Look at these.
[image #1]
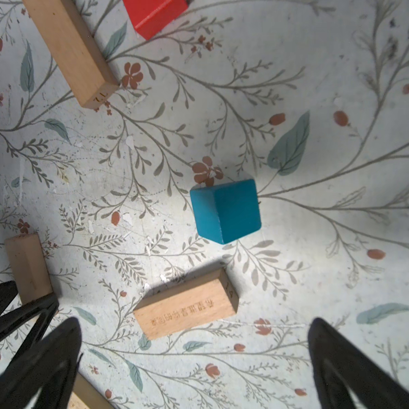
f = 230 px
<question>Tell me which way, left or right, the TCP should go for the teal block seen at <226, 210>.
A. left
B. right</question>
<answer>B</answer>
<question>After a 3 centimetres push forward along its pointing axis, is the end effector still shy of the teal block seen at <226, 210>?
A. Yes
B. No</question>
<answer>A</answer>
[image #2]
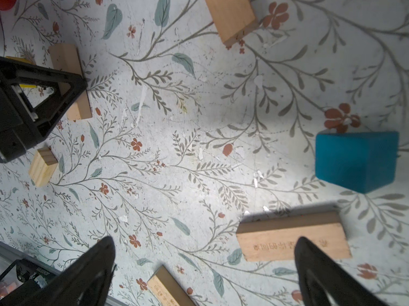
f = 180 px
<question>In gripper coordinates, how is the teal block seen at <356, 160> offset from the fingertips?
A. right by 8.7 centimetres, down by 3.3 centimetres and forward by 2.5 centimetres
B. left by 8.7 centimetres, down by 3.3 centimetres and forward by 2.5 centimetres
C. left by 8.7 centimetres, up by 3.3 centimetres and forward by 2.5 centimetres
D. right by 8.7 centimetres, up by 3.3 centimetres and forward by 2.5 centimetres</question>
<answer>D</answer>
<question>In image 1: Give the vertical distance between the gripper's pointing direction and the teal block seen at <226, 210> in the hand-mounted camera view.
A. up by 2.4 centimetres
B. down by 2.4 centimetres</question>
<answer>A</answer>
